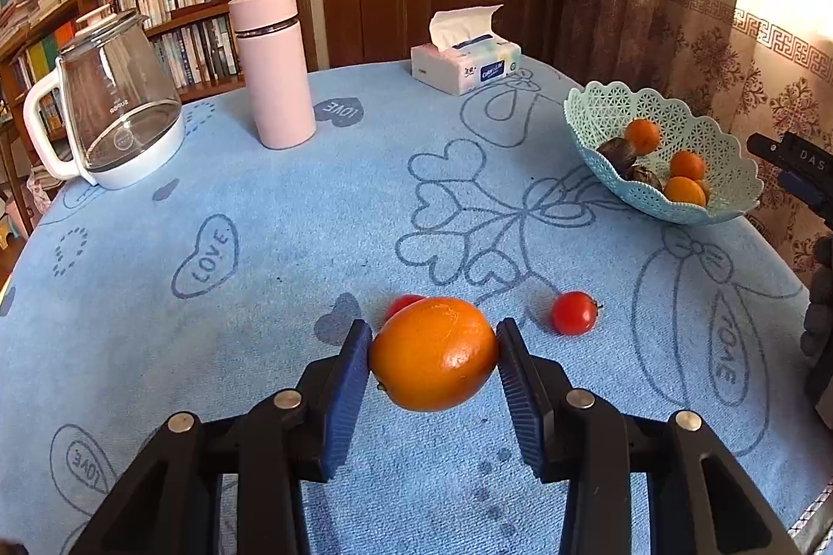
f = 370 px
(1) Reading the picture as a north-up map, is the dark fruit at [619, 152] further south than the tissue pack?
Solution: yes
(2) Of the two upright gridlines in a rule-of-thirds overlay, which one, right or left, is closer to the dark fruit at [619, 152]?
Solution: right
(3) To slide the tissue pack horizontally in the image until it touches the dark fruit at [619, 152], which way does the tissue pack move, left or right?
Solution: right
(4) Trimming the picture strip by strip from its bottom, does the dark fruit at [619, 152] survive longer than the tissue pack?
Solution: no
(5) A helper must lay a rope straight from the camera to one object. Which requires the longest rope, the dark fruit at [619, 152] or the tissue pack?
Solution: the tissue pack
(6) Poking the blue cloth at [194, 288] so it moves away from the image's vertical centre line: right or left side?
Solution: right
